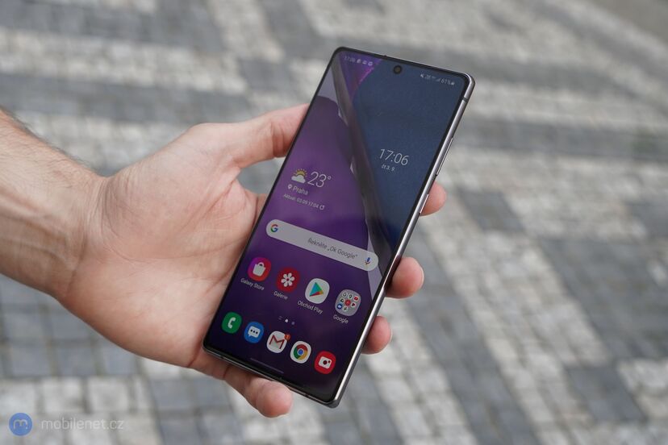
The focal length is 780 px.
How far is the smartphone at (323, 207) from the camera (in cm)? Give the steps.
Opposite edges: (404, 61), (267, 379)
Actual span across the view: about 16.1 cm
Span in the image = sqrt((404 - 267)^2 + (379 - 61)^2) = 346 px
Distance = focal length * actual span / span in the image = 780 * 16.1 / 346 = 36.3 cm
